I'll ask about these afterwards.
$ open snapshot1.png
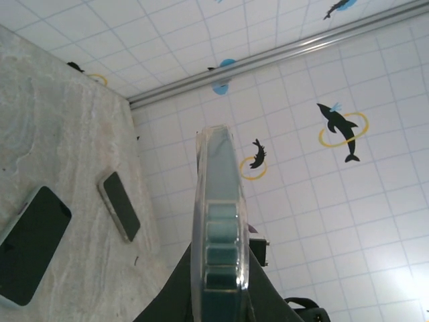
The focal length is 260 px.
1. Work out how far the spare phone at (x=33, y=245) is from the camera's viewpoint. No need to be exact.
13 inches
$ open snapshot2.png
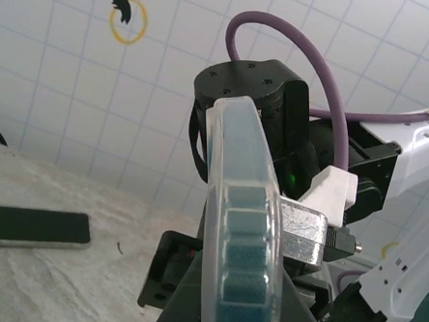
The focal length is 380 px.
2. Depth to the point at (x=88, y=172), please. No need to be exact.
32 inches
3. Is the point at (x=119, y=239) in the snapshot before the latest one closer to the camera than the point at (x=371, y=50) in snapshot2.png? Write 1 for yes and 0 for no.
1
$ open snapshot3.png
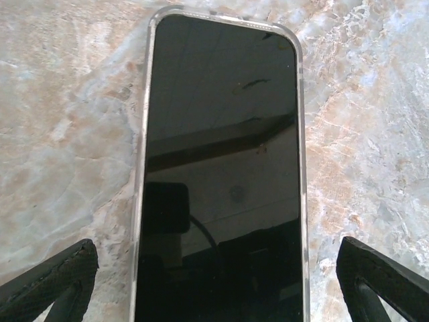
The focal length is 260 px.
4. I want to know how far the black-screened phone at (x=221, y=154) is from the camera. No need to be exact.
4 inches
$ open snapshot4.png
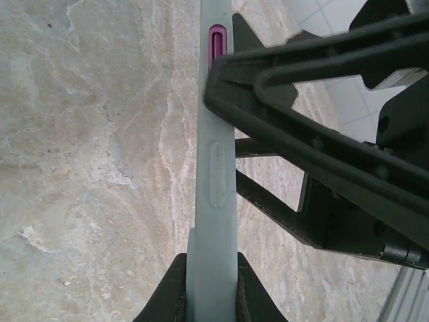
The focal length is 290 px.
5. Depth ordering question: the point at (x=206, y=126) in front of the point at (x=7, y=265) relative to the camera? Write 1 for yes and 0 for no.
1
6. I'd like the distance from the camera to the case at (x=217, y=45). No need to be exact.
4 inches
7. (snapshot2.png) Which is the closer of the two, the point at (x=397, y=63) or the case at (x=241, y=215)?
The case at (x=241, y=215)
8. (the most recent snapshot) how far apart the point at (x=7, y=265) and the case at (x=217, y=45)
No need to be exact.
7 inches
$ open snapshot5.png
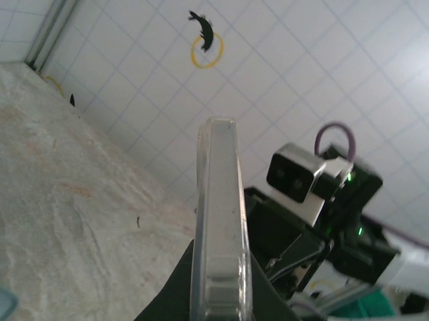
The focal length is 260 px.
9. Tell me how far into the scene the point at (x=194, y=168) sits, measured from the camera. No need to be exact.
27 inches
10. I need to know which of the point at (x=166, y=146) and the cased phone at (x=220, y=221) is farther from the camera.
The point at (x=166, y=146)
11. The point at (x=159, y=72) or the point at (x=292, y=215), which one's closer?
The point at (x=292, y=215)
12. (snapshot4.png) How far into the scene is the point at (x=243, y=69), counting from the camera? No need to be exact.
3 inches
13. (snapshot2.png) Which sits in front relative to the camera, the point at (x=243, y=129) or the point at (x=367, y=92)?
The point at (x=243, y=129)
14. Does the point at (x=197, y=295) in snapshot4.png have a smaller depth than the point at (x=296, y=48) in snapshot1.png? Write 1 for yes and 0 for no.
1
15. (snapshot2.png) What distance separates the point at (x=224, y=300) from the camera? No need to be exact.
2 inches
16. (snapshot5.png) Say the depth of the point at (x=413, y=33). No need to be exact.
20 inches
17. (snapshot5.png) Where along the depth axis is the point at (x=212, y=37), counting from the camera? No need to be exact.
22 inches
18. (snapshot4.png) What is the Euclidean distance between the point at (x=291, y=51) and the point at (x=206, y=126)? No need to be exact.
1 inch
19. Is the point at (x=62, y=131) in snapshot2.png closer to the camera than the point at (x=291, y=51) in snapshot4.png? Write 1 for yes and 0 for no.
0
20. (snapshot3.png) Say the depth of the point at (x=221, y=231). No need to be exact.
4 inches
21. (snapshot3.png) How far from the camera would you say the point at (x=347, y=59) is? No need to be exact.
6 inches
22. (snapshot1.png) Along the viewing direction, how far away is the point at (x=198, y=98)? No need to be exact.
31 inches
